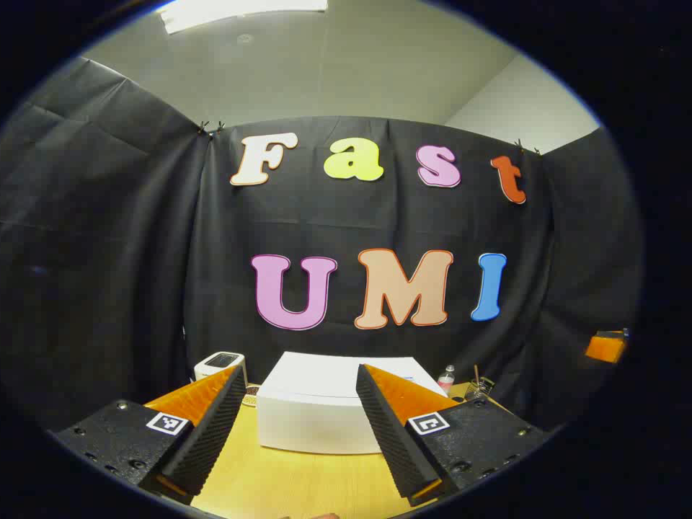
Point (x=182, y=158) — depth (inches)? 28.5
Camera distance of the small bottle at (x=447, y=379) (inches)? 27.9
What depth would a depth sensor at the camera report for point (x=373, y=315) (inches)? 28.6
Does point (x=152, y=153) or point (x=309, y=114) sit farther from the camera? point (x=309, y=114)
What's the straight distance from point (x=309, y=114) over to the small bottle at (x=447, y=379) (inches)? 57.9
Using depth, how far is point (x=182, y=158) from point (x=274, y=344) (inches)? 38.4
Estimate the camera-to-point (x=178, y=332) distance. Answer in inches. 26.9
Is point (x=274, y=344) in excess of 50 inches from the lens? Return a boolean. false
